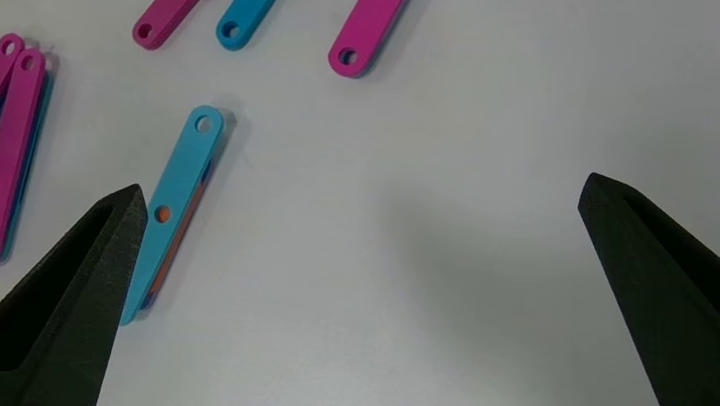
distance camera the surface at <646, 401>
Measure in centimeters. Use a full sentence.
Measured from the camera, the surface at <646, 401> is 22.9 cm away.
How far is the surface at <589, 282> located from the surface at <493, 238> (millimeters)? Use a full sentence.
The real-world distance between the surface at <589, 282> and the surface at <493, 238> is approximately 43 mm.
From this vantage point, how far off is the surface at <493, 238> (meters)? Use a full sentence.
The surface at <493, 238> sits 0.255 m from the camera.
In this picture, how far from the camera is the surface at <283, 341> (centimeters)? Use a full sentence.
The surface at <283, 341> has a depth from the camera of 26.3 cm.
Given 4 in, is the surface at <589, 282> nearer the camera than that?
No
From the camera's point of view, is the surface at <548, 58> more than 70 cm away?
No
